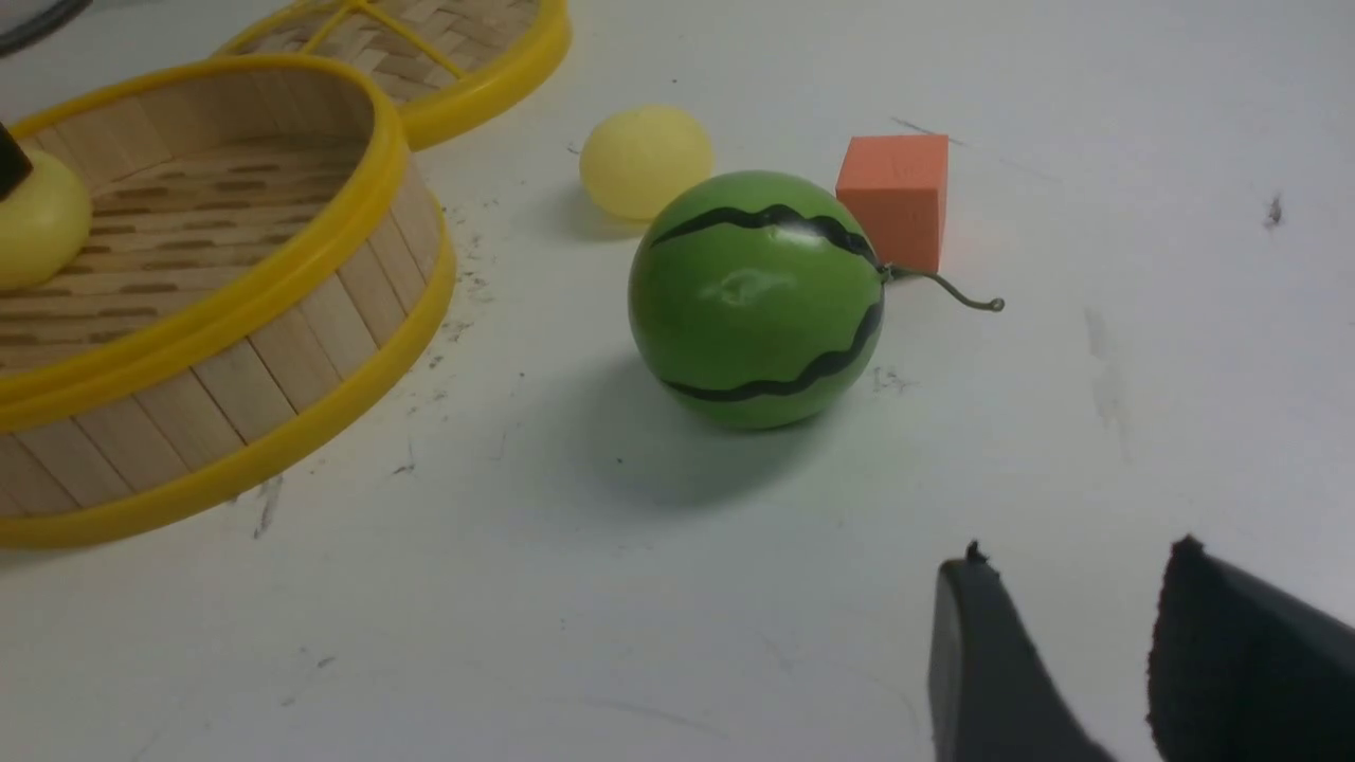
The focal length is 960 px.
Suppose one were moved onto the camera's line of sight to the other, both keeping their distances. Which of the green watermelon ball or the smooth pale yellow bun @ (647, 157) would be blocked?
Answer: The smooth pale yellow bun
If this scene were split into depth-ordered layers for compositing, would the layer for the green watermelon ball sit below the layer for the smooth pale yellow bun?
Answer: No
